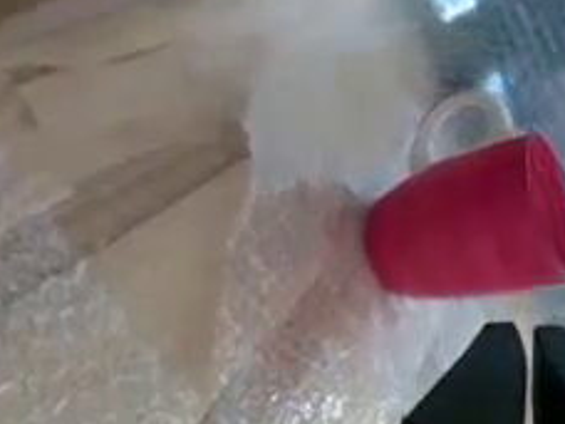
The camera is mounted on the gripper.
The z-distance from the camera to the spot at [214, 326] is 30.5 centimeters.
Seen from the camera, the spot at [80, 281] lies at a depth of 25.8 centimeters.
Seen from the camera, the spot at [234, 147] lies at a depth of 35.8 centimeters.
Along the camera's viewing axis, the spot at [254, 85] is 39.3 centimeters out.
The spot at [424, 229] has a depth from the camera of 41.4 centimeters.
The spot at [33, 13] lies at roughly 19.6 centimeters from the camera.
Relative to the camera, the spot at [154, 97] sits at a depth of 32.1 centimeters.
